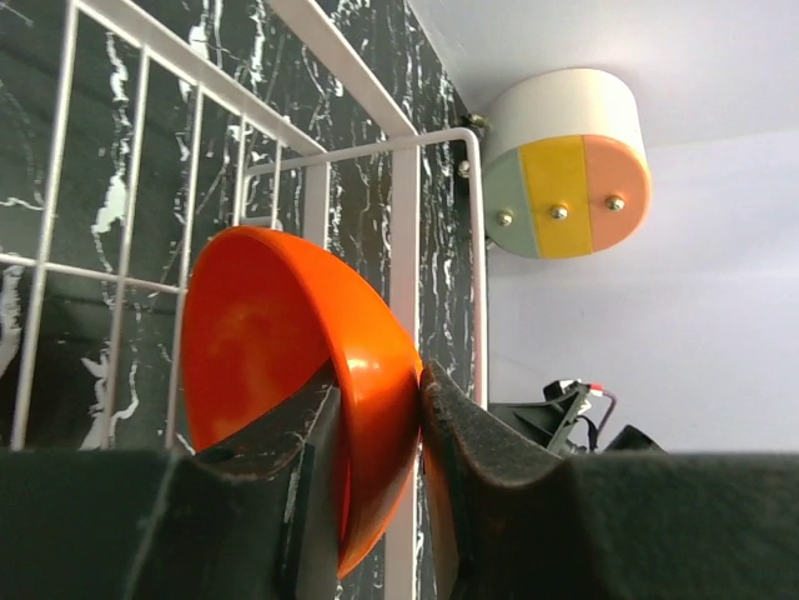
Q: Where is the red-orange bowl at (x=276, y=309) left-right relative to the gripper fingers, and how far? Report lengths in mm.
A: left by 41
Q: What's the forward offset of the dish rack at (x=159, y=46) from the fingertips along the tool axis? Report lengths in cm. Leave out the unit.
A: 9.9
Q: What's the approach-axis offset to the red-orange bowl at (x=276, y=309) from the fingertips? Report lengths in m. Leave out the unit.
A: 0.034
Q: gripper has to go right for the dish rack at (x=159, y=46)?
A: nope
